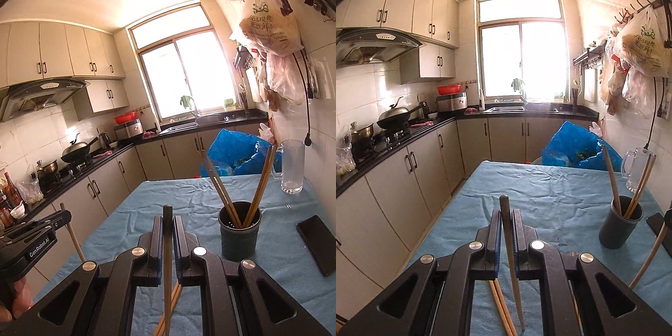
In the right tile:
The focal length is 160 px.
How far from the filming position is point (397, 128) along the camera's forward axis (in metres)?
1.061

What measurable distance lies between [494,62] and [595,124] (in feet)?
5.067

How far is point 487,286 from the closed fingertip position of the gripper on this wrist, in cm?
20.6

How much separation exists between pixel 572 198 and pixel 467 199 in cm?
31.8

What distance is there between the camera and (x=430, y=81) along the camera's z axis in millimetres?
1743

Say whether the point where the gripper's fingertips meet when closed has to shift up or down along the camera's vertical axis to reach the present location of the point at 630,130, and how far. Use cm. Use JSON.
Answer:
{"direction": "up", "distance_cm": 27.6}

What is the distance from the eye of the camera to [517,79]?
5.233ft

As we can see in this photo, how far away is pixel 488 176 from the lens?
0.572m

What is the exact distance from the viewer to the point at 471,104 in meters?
2.008

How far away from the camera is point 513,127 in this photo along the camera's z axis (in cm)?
151.1

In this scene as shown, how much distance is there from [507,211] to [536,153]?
1504mm

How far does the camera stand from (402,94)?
1353 mm

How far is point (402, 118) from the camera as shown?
1040mm

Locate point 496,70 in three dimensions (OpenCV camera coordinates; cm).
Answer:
(-10.4, -130.7, 185.8)

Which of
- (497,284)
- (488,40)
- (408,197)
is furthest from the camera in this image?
(488,40)

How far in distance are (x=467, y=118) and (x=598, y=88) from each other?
134.9cm

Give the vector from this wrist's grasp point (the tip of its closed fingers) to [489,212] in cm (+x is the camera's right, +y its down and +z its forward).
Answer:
(-4.1, 7.9, 28.1)

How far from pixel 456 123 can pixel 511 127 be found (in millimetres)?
591

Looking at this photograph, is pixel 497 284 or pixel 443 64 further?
pixel 443 64

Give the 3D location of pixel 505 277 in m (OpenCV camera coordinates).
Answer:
(0.002, 0.205, 0.246)

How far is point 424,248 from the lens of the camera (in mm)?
298

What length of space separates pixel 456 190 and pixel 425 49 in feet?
5.287

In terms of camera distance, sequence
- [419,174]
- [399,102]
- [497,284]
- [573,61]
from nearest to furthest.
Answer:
[497,284] < [419,174] < [399,102] < [573,61]

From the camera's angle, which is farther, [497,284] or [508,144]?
[508,144]

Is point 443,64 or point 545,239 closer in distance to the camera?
point 545,239

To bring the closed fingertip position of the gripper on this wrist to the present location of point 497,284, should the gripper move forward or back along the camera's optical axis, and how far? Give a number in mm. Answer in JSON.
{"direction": "forward", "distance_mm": 100}

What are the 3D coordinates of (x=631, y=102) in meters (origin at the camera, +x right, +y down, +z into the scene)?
(0.598, -0.318, 0.524)
